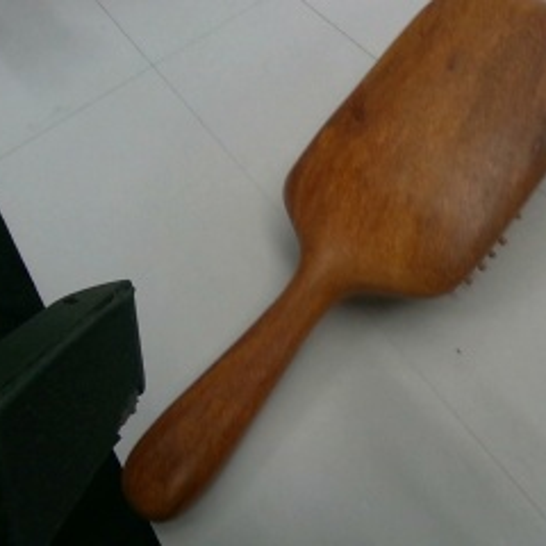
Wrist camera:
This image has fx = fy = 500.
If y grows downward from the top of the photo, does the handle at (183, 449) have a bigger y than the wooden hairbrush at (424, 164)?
yes

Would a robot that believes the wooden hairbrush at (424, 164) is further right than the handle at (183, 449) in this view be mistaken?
no

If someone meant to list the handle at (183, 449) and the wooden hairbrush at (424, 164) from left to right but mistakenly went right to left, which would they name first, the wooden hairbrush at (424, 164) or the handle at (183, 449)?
the wooden hairbrush

